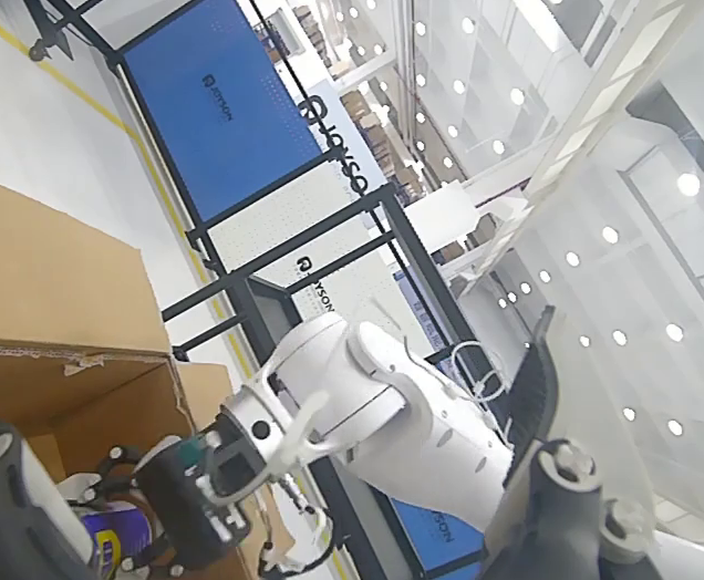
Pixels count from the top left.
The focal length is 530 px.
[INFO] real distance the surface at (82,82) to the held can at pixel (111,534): 10.3 feet
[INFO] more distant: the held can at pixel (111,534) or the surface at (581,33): The surface at (581,33)
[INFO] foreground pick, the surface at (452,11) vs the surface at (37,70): The surface at (37,70)
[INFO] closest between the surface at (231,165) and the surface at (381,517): The surface at (381,517)
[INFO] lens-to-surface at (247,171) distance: 10.9 feet
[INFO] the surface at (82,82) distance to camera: 9.3 feet
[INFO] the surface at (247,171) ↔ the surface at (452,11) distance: 11.2 feet
